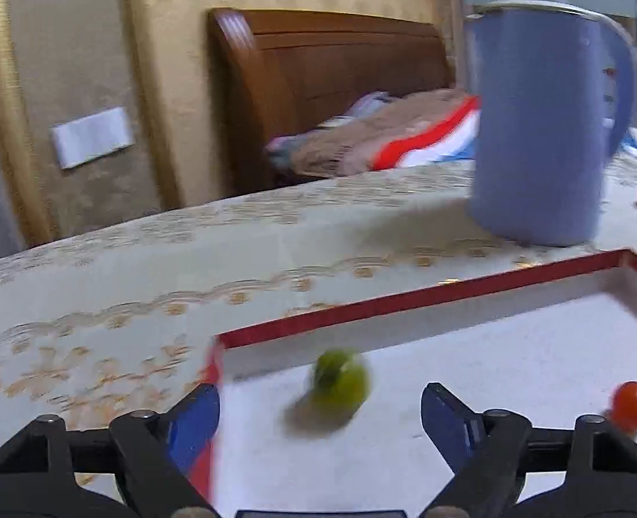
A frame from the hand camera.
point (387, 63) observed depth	173.9 cm
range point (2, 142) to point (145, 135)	35.2 cm
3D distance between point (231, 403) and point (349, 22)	165.0 cm
